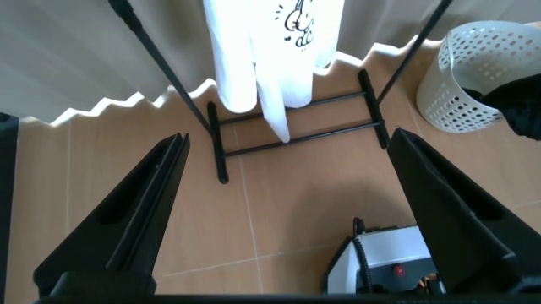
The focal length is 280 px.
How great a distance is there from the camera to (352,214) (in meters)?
1.163

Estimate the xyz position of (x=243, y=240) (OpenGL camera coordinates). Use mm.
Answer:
(-103, -375, -1162)

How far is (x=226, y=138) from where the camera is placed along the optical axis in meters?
1.308

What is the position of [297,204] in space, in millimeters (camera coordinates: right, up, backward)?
(128, -231, -1193)

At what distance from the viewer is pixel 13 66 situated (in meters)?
0.984

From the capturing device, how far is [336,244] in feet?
3.710

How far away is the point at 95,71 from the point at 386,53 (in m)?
1.336

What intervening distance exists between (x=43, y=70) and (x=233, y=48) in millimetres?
1025

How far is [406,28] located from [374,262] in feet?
3.309

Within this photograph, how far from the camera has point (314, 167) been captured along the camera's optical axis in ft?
4.062

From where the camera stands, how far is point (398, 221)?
3.745 ft

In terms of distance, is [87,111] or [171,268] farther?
[87,111]

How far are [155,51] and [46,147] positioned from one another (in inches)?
44.56

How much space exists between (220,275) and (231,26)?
3.352 feet

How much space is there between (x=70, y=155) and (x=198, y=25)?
3.124 ft

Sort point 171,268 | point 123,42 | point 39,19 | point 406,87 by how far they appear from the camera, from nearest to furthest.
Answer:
point 39,19 < point 123,42 < point 171,268 < point 406,87

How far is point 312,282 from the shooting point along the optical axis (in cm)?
109.2

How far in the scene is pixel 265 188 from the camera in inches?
48.26

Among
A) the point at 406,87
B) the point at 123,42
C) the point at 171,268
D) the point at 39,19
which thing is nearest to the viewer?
the point at 39,19

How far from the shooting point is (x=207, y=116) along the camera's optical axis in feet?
4.400

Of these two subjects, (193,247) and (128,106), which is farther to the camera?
(128,106)

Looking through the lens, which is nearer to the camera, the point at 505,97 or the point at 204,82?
the point at 505,97

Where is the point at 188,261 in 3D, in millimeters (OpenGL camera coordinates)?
(-336, -461, -1150)
